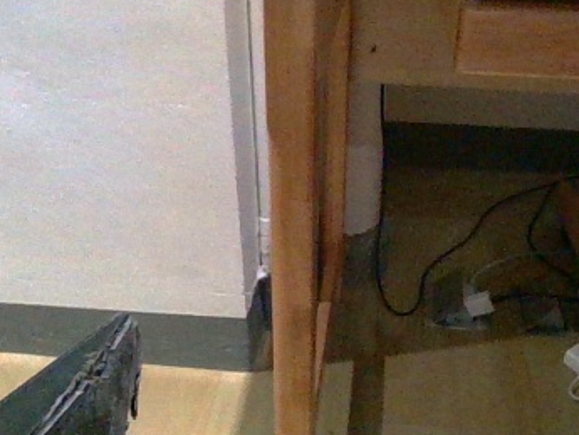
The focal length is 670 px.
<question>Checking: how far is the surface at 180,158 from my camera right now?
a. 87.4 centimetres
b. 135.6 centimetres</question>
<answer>a</answer>
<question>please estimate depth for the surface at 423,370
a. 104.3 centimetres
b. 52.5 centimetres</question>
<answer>a</answer>
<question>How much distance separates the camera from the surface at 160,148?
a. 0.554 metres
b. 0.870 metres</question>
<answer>b</answer>
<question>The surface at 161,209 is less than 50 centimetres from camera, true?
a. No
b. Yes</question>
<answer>a</answer>
